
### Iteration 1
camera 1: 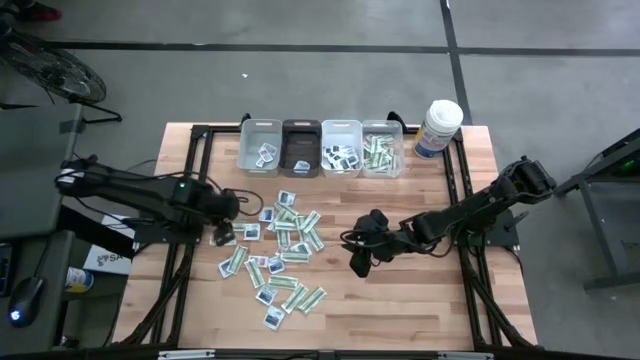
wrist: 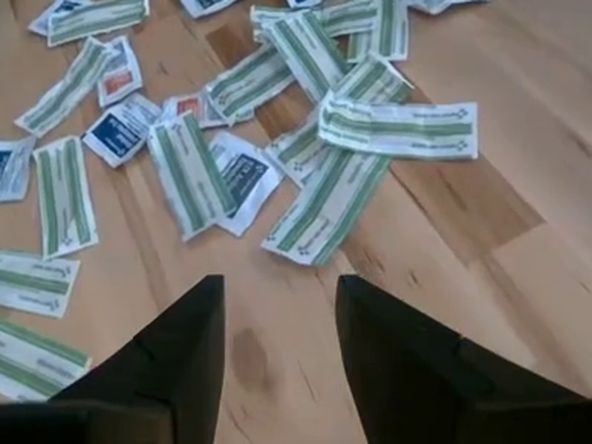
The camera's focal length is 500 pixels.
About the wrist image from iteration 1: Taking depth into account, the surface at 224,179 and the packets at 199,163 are 2.1 centimeters apart.

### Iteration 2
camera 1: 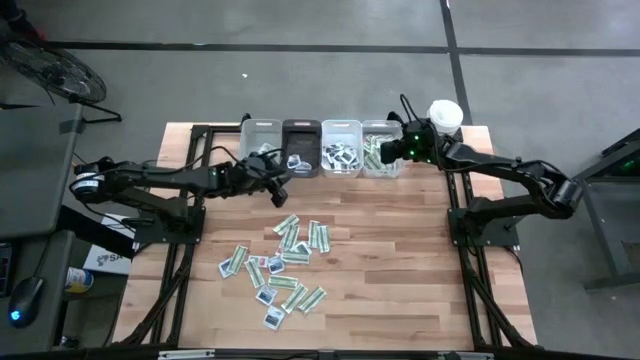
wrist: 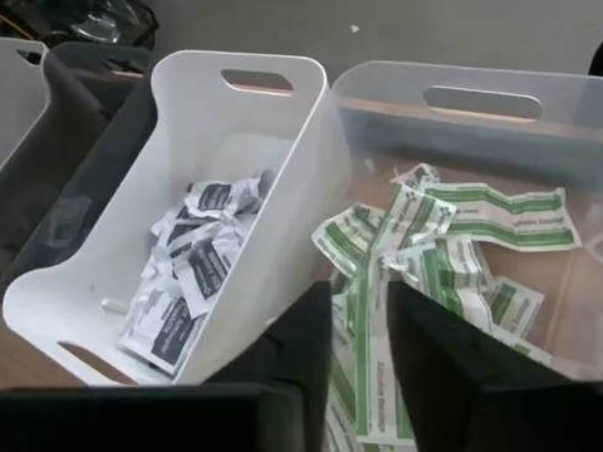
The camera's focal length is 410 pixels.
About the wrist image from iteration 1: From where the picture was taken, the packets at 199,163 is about 28.9 centimeters away.
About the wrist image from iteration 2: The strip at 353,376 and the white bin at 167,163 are 20.2 centimeters apart.
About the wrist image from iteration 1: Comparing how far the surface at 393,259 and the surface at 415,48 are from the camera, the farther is the surface at 415,48.
